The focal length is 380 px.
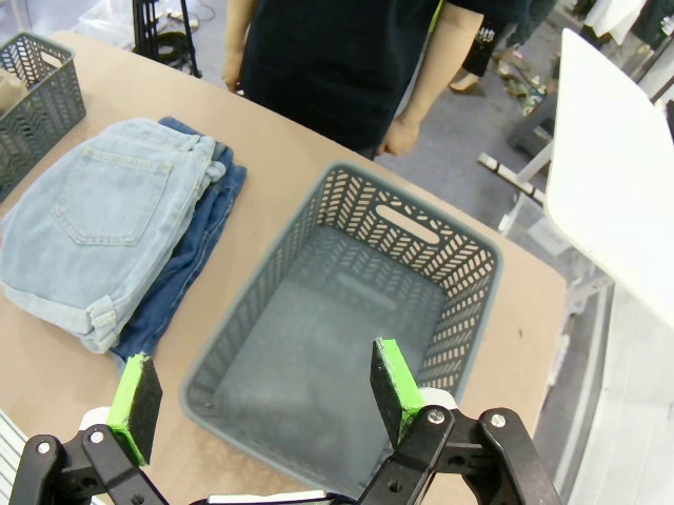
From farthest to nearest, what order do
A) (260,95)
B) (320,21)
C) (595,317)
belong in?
(595,317)
(260,95)
(320,21)

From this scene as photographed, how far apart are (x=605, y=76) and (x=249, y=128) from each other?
47.01 inches

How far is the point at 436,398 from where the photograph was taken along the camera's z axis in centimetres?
10.7

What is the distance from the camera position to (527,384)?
0.476m

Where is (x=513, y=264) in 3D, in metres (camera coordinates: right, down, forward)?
(0.275, 0.008, 0.551)

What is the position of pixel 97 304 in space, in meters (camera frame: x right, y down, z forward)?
(-0.251, 0.047, 0.339)

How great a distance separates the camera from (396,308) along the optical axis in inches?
19.11

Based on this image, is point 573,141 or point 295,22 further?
point 573,141

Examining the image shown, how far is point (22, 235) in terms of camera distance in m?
0.328

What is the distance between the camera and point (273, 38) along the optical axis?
1.882 feet

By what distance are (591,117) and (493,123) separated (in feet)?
3.610

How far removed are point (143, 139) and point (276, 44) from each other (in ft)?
0.981

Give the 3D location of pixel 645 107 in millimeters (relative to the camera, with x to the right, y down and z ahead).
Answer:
(1114, -551, 960)

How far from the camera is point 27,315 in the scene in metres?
0.390

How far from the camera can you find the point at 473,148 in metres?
1.707

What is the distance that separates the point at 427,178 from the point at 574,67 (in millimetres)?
798

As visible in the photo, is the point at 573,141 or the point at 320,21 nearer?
the point at 320,21

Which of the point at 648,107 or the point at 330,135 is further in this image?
the point at 648,107

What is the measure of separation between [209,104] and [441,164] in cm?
126.0

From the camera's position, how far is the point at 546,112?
1.506m

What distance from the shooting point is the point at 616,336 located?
1351 mm

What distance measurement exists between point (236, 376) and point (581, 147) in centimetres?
84.6

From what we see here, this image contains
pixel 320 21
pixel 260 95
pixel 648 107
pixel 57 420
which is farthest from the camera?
pixel 648 107
